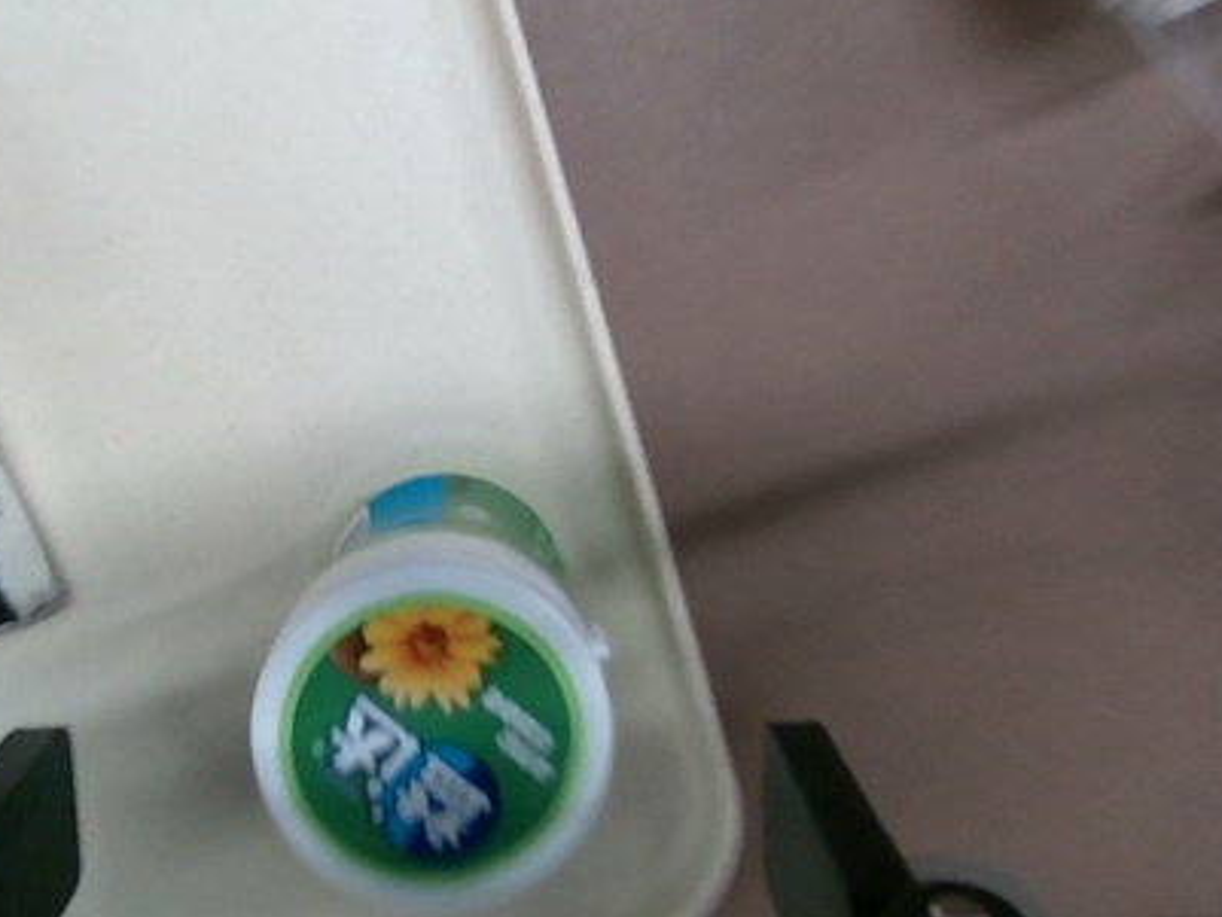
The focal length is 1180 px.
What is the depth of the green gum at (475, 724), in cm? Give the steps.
True span ≈ 5.4 cm
Edges: (301, 604), (600, 811)
Span in the image = √((600 − 301)² + (811 − 604)²) = 364 px
Depth = focal length × true span ÷ span in the image = 1180 × 5.4 ÷ 364 = 17.5 cm
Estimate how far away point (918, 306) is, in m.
0.257
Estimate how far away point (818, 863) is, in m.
0.113
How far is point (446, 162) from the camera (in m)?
0.251
